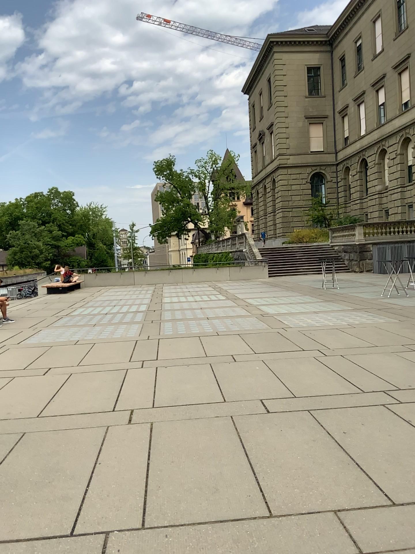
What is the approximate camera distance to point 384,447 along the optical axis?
3484 millimetres

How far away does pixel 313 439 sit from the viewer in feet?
12.1

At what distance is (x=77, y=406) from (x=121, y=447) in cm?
118

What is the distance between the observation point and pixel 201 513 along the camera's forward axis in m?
2.72

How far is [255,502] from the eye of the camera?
2.81 meters

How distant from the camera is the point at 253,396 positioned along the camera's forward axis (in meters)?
4.78

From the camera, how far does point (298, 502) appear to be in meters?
2.79

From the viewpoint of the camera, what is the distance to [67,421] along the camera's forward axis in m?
4.27

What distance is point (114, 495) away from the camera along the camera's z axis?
295 centimetres

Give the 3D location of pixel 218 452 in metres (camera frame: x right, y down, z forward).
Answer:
(0.08, 1.35, 3.51)

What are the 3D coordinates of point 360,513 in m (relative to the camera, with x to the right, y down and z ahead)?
(0.88, 1.37, 2.66)

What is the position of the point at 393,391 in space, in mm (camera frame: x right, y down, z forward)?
(1920, 1206, 4777)

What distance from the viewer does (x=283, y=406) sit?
446 centimetres

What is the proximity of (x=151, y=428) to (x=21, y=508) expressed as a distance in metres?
1.34
